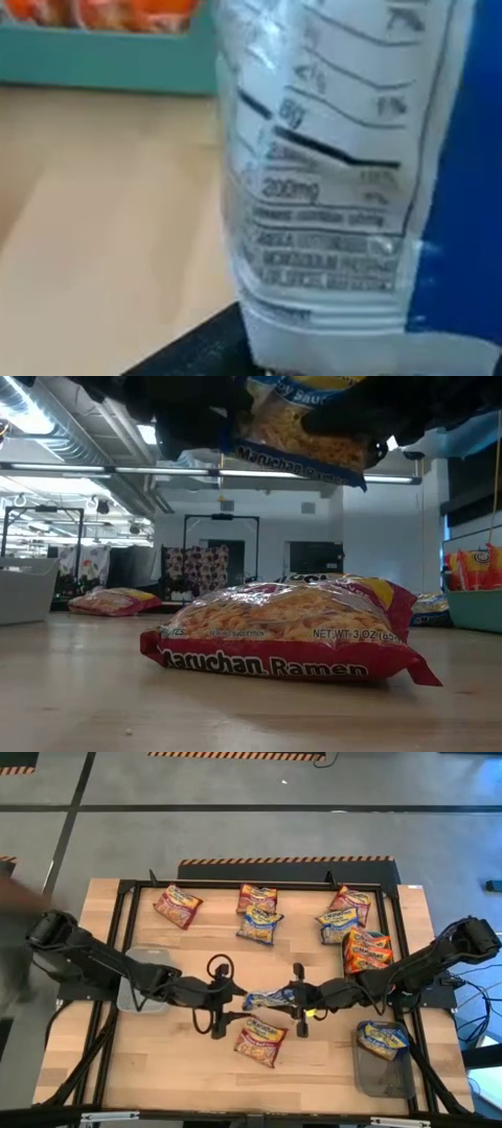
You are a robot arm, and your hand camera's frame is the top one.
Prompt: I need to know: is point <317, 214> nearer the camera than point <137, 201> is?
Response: yes

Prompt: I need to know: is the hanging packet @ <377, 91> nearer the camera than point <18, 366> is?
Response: yes

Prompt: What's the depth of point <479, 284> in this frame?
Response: 8.0 cm

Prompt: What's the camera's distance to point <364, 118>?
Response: 7.4 cm

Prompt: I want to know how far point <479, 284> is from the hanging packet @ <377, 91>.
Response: 2.7 cm

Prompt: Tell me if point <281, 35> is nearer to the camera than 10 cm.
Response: yes

